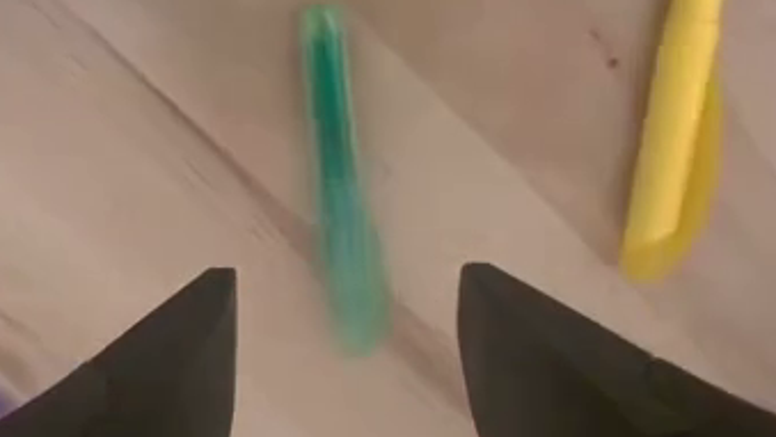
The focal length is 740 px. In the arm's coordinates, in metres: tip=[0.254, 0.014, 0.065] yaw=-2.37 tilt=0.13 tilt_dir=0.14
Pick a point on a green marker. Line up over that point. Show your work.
Green marker: at (342, 177)
Where the gripper would land: (356, 155)
Error right in the image ≈ -0.003 m
Error up in the image ≈ -0.006 m
Image right, in the arm's axes = (cos(yaw), sin(yaw)) = (cos(-2.37), sin(-2.37)) = (-0.717, -0.697)
Image up, in the arm's axes = (-sin(yaw), cos(yaw)) = (0.697, -0.717)
Move = error right × image right + error up × image up = -0.003 × (-0.717, -0.697) + (-0.006) × (0.697, -0.717) = (-0.002, 0.006) m
Goal = tip + move = (0.254, 0.014) + (-0.002, 0.006) = (0.252, 0.020) m
Length of the move = √((-0.002)² + 0.006²) = 0.006 m
Lined up to begin with (within 0.02 m)? 0.006 < 0.02, so yes
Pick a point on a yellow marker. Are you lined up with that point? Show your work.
Yellow marker: at (690, 5)
Where the gripper would land: (356, 155)
Error right in the image ≈ 0.074 m
Error up in the image ≈ 0.038 m
Image right, in the arm's axes = (cos(yaw), sin(yaw)) = (cos(-2.37), sin(-2.37)) = (-0.717, -0.697)
Image up, in the arm's axes = (-sin(yaw), cos(yaw)) = (0.697, -0.717)
Move = error right × image right + error up × image up = 0.074 × (-0.717, -0.697) + 0.038 × (0.697, -0.717) = (-0.027, -0.079) m
Goal = tip + move = (0.254, 0.014) + (-0.027, -0.079) = (0.227, -0.065) m
Length of the move = √((-0.027)² + (-0.079)²) = 0.083 m
Lined up (within 0.02 m)? 0.083 ≥ 0.02, so no
